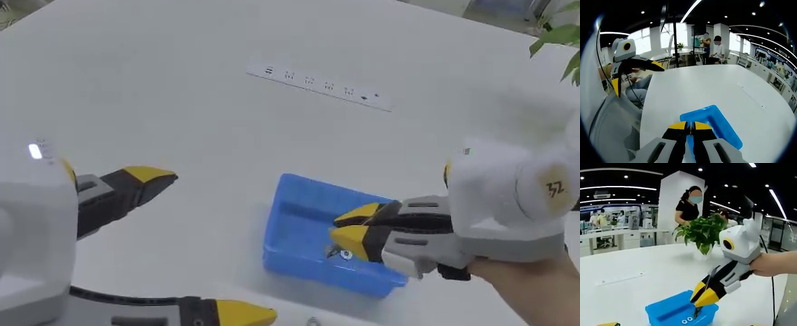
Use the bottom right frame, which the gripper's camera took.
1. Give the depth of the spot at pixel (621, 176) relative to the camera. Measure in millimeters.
Approximately 3357 millimeters.
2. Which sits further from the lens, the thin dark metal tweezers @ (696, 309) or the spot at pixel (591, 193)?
The spot at pixel (591, 193) is further away.
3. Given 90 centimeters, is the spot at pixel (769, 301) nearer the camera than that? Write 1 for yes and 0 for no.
1
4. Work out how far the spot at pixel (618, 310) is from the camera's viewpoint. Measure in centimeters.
29.9 centimeters.
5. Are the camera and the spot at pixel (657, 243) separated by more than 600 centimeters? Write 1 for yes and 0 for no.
0
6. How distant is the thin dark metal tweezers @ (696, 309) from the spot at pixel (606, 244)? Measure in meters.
Approximately 4.615 meters.
